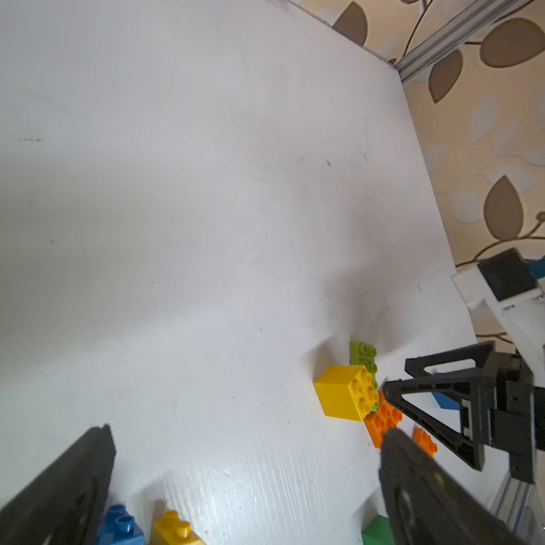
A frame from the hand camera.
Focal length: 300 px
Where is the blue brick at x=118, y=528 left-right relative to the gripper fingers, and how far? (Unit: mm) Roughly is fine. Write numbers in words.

left sixty-two millimetres

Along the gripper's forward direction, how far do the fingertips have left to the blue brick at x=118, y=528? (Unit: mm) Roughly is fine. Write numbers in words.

sixteen millimetres

